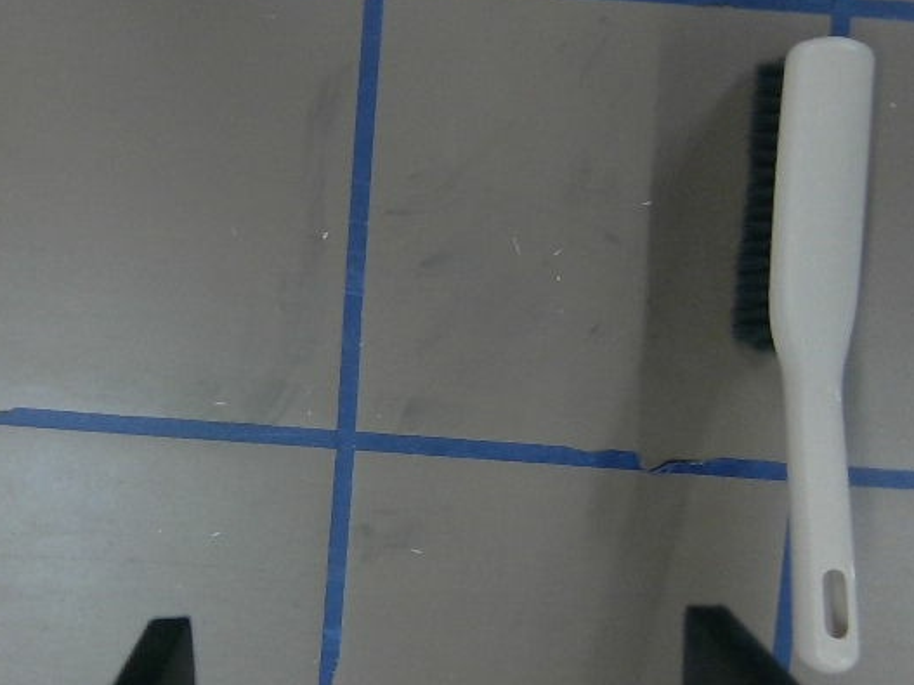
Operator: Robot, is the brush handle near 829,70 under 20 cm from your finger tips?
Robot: no
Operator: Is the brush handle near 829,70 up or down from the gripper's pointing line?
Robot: up
